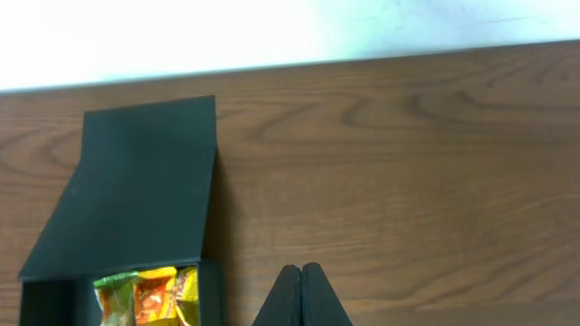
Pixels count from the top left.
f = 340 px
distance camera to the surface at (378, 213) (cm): 43.6
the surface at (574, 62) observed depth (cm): 47.8
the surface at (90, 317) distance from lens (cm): 42.2
